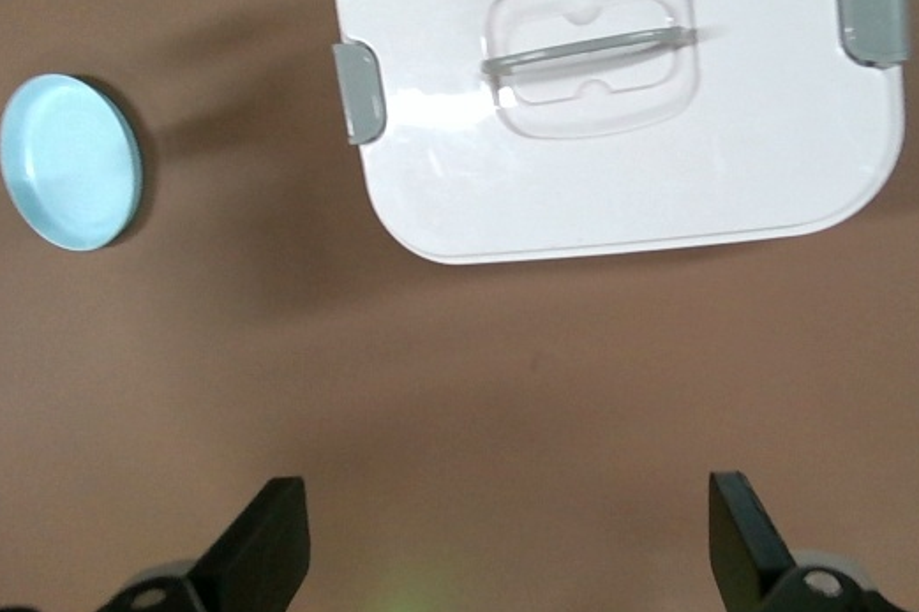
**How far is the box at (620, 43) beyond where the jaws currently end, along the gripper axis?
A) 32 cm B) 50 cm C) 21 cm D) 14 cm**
C

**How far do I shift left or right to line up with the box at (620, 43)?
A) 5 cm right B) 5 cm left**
A

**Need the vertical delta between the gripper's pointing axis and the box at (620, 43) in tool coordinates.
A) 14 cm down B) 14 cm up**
B

